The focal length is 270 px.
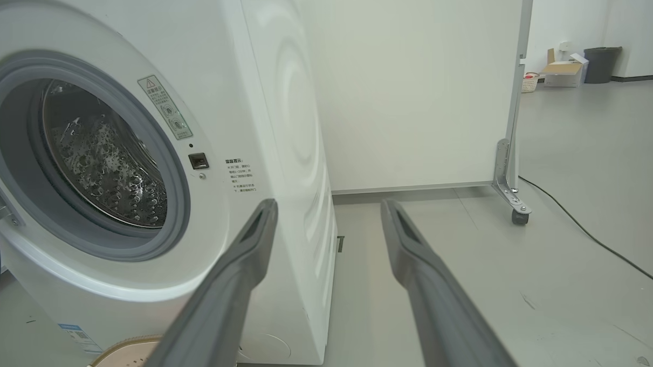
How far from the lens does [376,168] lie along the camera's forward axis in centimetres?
89.8

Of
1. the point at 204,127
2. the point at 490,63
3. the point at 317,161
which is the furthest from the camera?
the point at 490,63

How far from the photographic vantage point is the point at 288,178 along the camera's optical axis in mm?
364

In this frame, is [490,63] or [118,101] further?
[490,63]

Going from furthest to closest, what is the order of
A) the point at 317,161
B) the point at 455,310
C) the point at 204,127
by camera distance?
the point at 317,161
the point at 204,127
the point at 455,310

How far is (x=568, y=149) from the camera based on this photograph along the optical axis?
3.676 ft

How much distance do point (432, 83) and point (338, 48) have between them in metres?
0.284

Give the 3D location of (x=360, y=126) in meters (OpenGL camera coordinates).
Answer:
(0.106, 0.177, -0.835)

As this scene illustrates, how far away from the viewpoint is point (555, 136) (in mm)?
1266

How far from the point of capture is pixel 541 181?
0.938m

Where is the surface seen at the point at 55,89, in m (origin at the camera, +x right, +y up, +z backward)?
(-0.389, 0.135, -0.351)

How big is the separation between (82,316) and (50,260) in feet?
0.432

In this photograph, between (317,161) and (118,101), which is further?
(317,161)

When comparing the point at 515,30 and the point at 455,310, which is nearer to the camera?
the point at 455,310

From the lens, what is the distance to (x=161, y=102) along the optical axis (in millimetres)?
281

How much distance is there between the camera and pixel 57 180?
412 mm

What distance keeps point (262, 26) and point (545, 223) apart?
2.839ft

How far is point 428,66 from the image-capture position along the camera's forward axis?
0.735 m

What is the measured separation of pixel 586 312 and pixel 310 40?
87.7cm

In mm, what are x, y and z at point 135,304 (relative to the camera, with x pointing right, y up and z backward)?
(-320, -203, -426)

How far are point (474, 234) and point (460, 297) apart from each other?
794 mm

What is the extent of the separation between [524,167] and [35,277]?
1.443m

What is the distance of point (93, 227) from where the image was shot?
0.428 meters
